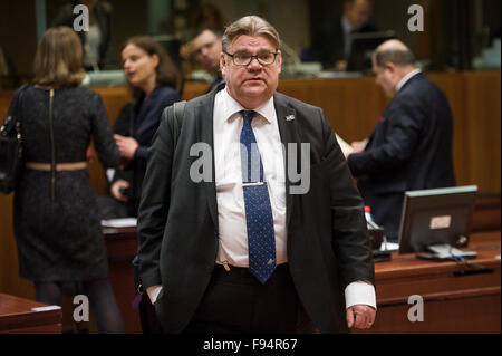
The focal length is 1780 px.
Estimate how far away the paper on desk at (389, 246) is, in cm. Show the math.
Edge pixels: (380, 245), (399, 246)
True span ≈ 9.0 cm
Span in pixels = √((399 - 380)² + (246 - 245)²) = 19 px
Depth = focal length × true span / span in pixels = 1780 × 9.0 / 19 = 843.2 cm
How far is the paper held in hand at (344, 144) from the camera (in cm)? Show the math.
Edge pixels: (336, 133), (349, 154)
True span ≈ 13.4 cm
Span in pixels = √((349 - 336)² + (154 - 133)²) = 25 px
Depth = focal length × true span / span in pixels = 1780 × 13.4 / 25 = 954.1 cm
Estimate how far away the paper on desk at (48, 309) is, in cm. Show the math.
Edge pixels: (31, 310), (60, 307)
True span ≈ 11.5 cm
Span in pixels = √((60 - 31)² + (310 - 307)²) = 29 px
Depth = focal length × true span / span in pixels = 1780 × 11.5 / 29 = 705.9 cm
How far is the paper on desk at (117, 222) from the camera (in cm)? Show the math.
Edge pixels: (101, 224), (136, 221)
True span ≈ 19.4 cm
Span in pixels = √((136 - 101)² + (224 - 221)²) = 35 px
Depth = focal length × true span / span in pixels = 1780 × 19.4 / 35 = 986.6 cm
